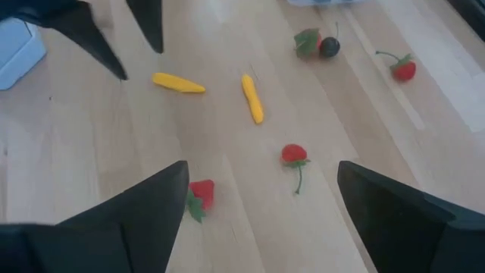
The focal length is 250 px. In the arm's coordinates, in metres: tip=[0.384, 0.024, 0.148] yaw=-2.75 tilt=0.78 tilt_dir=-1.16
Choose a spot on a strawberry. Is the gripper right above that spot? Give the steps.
Strawberry: pixel (403, 69)
Going straight down, the gripper lands at: (256, 215)
Gap right in the image ≈ 0.188 m
Gap up in the image ≈ 0.172 m
Image right, in the arm's axes = (cos(yaw), sin(yaw)) = (cos(-2.75), sin(-2.75)) = (-0.924, -0.382)
Image up, in the arm's axes = (-sin(yaw), cos(yaw)) = (0.382, -0.924)
Move = gap right × image right + gap up × image up = 0.188 × (-0.924, -0.382) + 0.172 × (0.382, -0.924) = (-0.108, -0.231) m
Target = tip + move = (0.384, 0.024) + (-0.108, -0.231) = (0.276, -0.207) m
Length of the move = √((-0.108)² + (-0.231)²) = 0.255 m
Lined up (within 0.02 m)? 0.255 ≥ 0.02, so no
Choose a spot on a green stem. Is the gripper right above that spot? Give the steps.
Green stem: pixel (377, 52)
Going straight down, the gripper lands at: (256, 215)
Gap right in the image ≈ 0.168 m
Gap up in the image ≈ 0.208 m
Image right, in the arm's axes = (cos(yaw), sin(yaw)) = (cos(-2.75), sin(-2.75)) = (-0.924, -0.382)
Image up, in the arm's axes = (-sin(yaw), cos(yaw)) = (0.382, -0.924)
Move = gap right × image right + gap up × image up = 0.168 × (-0.924, -0.382) + 0.208 × (0.382, -0.924) = (-0.076, -0.256) m
Target = tip + move = (0.384, 0.024) + (-0.076, -0.256) = (0.308, -0.232) m
Length of the move = √((-0.076)² + (-0.256)²) = 0.267 m
Lined up (within 0.02 m)? 0.267 ≥ 0.02, so no
